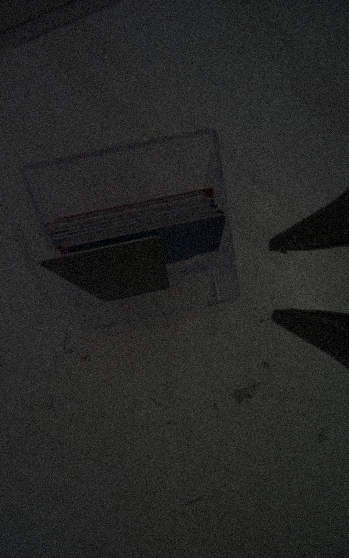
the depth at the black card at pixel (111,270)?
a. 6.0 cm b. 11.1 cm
b
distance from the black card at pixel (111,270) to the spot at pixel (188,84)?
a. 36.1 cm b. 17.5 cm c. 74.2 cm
b
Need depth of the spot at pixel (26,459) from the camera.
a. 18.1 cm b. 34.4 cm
a
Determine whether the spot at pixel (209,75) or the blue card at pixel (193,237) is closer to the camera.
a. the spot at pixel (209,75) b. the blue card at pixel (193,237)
b
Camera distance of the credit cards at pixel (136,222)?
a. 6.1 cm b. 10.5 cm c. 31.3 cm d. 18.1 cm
b
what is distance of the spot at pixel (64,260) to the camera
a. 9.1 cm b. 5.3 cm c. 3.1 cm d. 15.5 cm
a
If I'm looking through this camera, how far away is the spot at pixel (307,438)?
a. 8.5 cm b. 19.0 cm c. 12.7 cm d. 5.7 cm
b
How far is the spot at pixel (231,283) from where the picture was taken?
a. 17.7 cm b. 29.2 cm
a
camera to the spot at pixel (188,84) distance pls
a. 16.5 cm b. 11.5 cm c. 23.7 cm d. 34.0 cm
a
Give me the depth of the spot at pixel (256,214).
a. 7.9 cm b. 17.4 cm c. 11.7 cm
b
